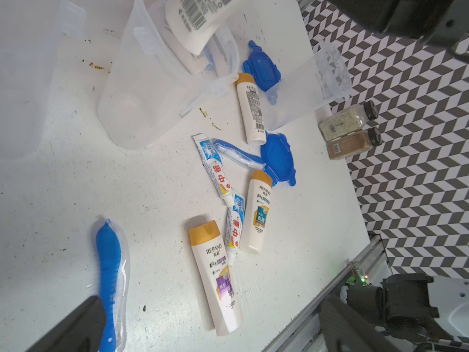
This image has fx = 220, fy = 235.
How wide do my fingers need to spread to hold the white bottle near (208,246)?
3.4cm
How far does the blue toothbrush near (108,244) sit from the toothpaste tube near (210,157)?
17.2cm
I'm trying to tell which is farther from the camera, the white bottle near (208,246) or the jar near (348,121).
The jar
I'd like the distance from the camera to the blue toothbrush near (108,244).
20.6cm
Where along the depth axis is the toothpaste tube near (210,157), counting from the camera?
31.8cm
